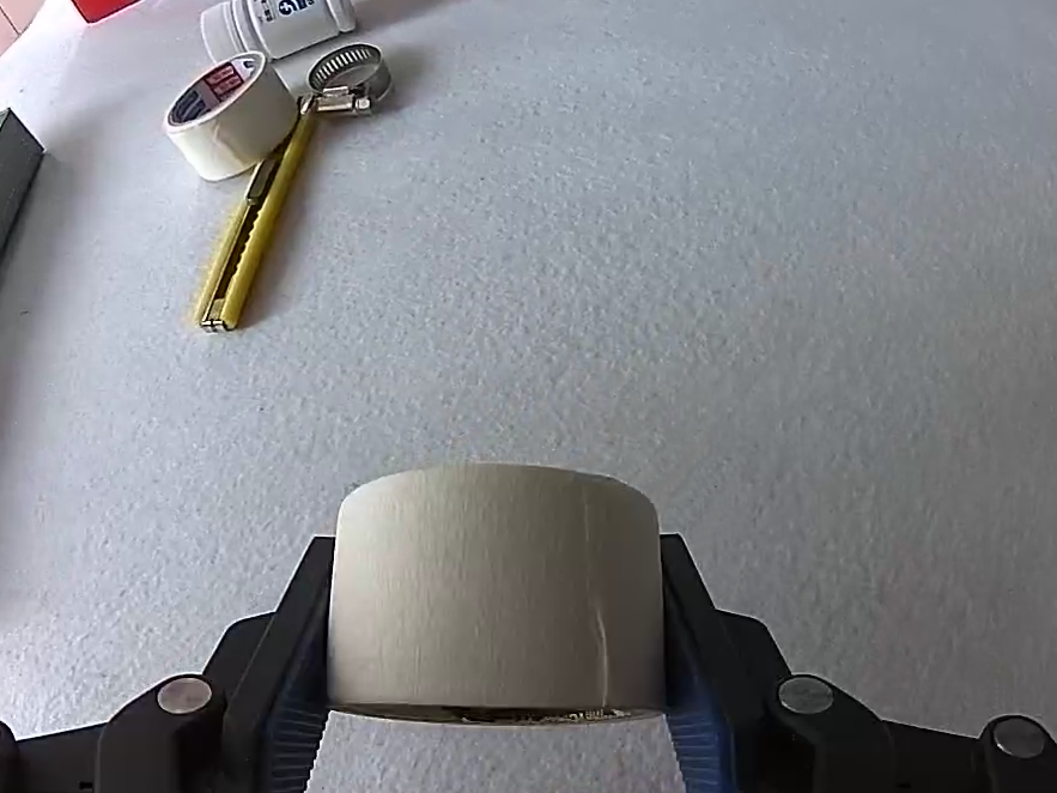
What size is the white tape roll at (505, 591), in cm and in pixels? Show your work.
Real size ≈ 4.3 cm
Edge pixels: (332, 591), (661, 591)
Size in the image = 661 - 332 = 329 px
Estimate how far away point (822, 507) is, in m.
0.170
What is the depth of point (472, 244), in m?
0.239
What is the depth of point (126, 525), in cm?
21.2
